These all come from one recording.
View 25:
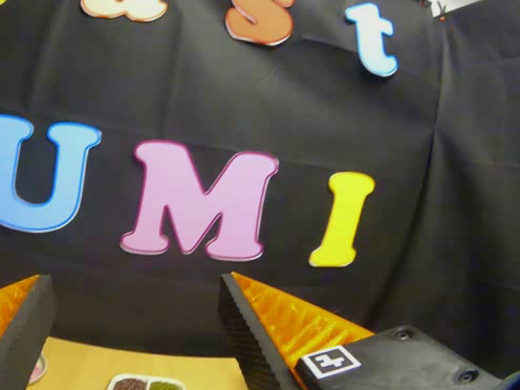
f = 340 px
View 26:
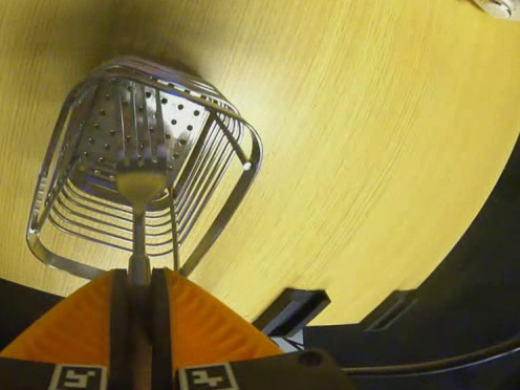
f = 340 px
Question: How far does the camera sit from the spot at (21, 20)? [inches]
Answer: Approximately 5.6 in.

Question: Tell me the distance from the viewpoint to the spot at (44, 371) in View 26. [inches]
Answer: It's about 2.4 in away.

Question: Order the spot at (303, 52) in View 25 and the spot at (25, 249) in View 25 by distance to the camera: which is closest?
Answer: It's the spot at (25, 249) in View 25.

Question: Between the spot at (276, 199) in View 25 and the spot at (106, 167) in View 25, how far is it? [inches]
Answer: About 16.4 in apart.

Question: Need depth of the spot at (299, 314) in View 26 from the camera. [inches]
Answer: Somewhere near 13.3 in.

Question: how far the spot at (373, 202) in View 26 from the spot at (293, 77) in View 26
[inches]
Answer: That's roughly 5.6 in.

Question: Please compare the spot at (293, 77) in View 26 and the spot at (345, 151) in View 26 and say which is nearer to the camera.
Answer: the spot at (293, 77) in View 26

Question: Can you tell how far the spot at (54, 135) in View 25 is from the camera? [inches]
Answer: 26.3 in from the camera.

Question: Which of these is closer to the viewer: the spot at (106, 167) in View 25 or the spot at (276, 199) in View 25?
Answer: The spot at (106, 167) in View 25 is nearer the lens.

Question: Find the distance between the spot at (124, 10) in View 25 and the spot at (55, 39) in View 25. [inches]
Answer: About 7.8 in, straight-line.

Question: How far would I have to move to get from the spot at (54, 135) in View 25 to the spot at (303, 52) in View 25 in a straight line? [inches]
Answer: About 27.1 in, straight-line.

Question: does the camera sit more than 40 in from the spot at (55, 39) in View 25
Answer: Nope.

